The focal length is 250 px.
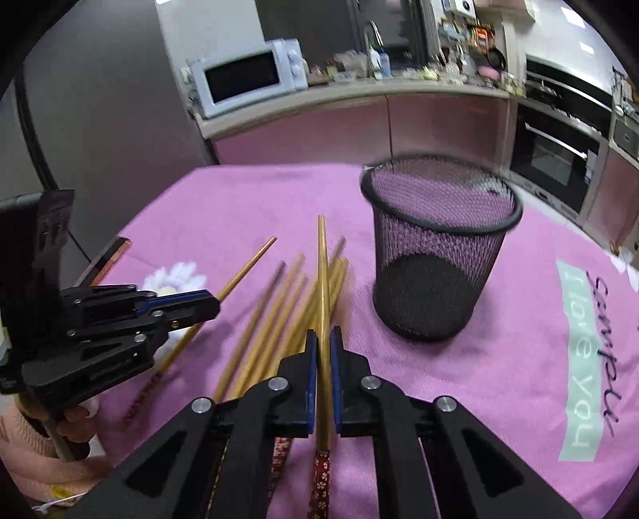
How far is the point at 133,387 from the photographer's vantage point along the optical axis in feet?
0.517

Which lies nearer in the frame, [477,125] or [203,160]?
[203,160]

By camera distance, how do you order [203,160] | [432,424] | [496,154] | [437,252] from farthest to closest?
[496,154]
[203,160]
[437,252]
[432,424]

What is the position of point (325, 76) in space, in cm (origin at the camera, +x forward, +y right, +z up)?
(108.1, 3.3, 117.3)

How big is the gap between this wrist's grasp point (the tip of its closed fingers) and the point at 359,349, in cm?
4.1

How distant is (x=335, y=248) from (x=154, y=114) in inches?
25.27

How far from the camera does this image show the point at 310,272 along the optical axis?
21.4cm

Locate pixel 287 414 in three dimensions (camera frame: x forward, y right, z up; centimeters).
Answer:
(6.7, -1.0, -4.2)

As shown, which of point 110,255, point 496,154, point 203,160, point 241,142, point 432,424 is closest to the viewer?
point 432,424

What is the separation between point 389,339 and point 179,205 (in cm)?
40.4

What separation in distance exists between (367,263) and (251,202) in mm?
195

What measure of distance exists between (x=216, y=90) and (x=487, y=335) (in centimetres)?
105.0

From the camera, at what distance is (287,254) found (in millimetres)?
234

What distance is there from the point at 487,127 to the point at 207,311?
1977mm

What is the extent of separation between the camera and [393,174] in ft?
0.443

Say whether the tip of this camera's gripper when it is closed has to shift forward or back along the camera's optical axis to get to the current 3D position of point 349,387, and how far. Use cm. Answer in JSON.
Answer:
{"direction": "back", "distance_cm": 5.2}

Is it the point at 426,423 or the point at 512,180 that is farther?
the point at 512,180

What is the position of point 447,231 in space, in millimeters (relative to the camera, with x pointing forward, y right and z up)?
(85, 49, 18)

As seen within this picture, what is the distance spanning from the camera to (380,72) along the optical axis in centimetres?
112.0

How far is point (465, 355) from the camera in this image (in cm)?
13.7

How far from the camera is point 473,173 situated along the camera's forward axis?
121 mm

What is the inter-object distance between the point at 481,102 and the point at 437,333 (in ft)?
5.833

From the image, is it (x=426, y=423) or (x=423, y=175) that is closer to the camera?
(x=426, y=423)

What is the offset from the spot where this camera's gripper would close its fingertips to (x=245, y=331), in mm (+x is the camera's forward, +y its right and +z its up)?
(55, -59, -6)

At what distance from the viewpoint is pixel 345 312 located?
0.180m

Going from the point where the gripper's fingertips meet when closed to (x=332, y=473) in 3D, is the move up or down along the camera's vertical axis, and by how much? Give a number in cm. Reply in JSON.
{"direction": "down", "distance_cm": 7.4}

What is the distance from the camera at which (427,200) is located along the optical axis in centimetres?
13.8
